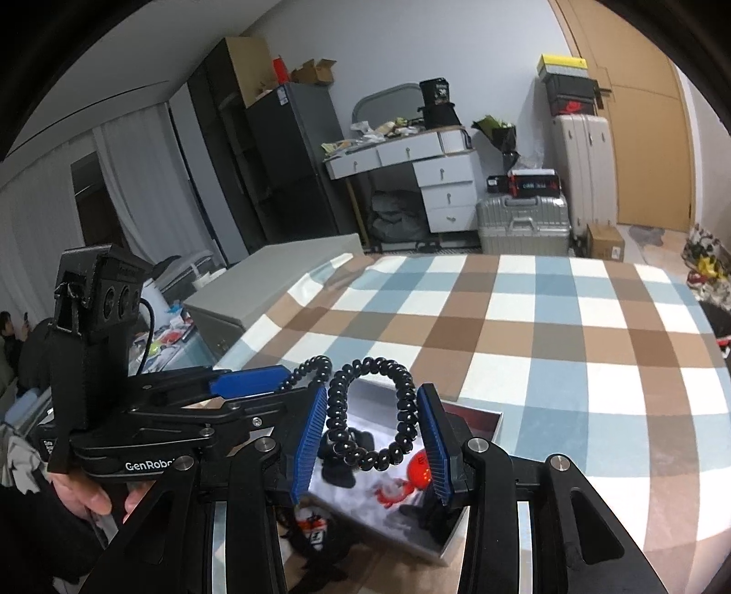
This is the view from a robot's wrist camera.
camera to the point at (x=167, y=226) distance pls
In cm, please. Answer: 248.7 cm
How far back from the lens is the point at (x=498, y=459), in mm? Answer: 68 mm
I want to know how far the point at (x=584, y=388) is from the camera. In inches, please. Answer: 8.1 in
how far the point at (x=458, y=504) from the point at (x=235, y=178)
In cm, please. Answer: 293.4 cm
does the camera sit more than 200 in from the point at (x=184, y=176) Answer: Nope
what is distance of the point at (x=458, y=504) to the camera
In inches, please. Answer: 2.5 in
